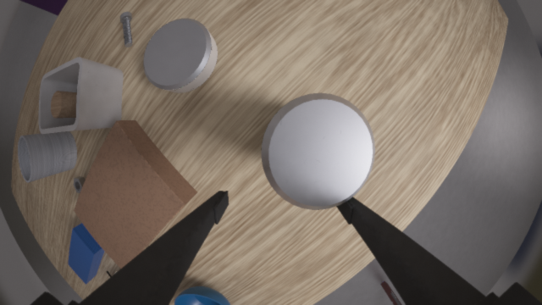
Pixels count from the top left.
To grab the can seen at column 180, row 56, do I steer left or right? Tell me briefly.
Left, as far as I can tell.

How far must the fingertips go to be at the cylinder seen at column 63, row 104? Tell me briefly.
About 28.2 centimeters.

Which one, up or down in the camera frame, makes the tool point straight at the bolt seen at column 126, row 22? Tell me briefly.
Up, in its own frame.

